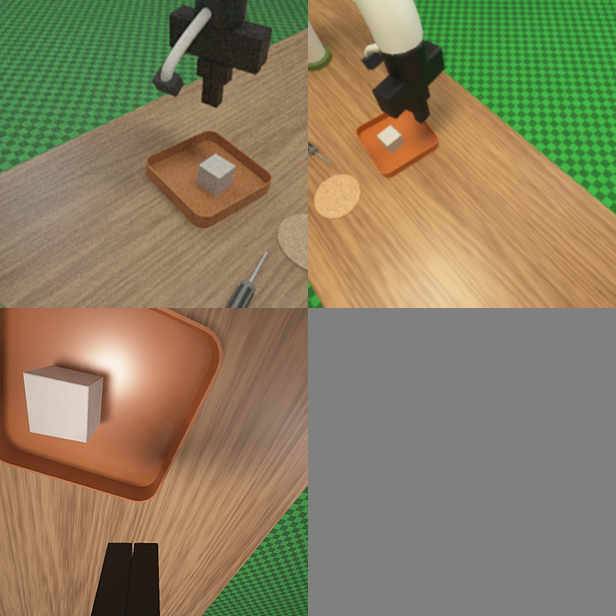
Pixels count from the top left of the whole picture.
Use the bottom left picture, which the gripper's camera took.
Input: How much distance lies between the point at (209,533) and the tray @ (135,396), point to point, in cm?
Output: Roughly 18.7 cm in a straight line.
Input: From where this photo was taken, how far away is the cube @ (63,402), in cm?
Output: Close to 13.1 cm.
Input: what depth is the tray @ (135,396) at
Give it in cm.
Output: I'd say 16.6 cm.
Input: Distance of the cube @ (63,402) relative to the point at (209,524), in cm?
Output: About 20.4 cm, straight-line.
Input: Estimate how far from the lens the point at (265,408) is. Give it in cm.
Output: Depth: 17.2 cm.
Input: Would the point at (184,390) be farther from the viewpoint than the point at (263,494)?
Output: no
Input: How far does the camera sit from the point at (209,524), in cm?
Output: It's roughly 24.5 cm from the lens.
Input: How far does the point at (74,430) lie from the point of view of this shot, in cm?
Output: The depth is 14.0 cm.
